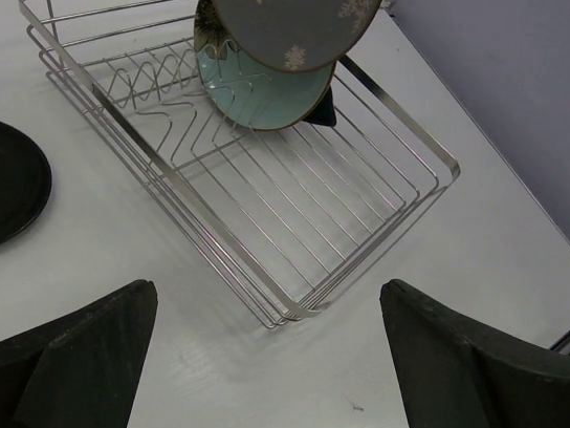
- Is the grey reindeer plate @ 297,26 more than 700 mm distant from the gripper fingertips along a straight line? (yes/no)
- no
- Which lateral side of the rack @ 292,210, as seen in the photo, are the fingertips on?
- left
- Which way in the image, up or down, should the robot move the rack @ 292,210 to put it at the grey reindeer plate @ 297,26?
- up
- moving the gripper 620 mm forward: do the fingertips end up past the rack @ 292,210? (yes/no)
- yes
